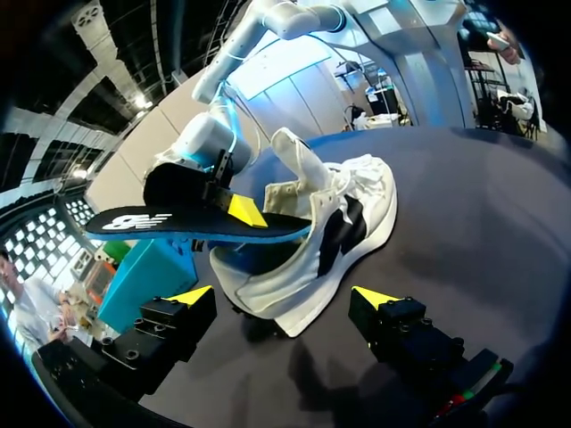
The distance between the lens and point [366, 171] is 8 inches.
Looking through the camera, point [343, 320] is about 7 inches away.
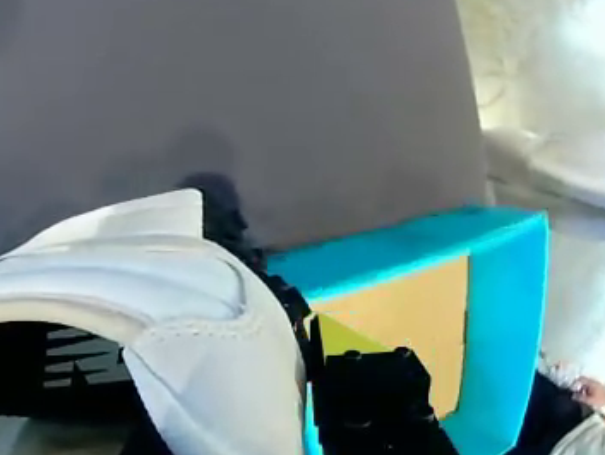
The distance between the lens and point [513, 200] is 42 inches.
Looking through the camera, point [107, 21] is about 12 inches away.
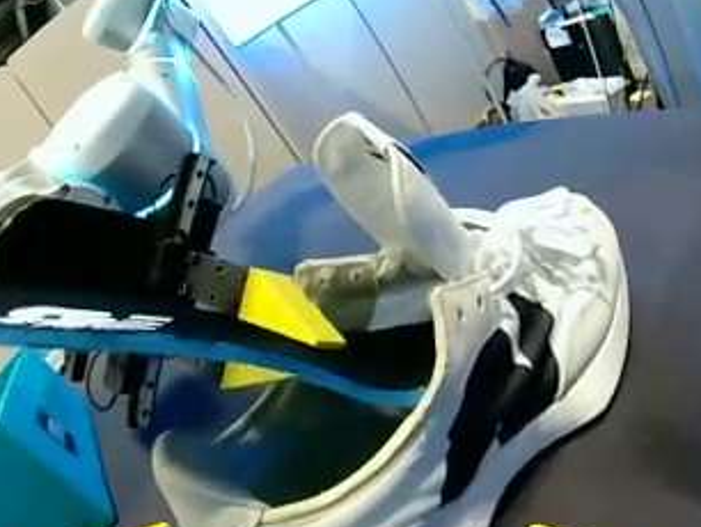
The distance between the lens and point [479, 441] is 7 inches.
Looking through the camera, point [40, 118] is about 73 inches away.
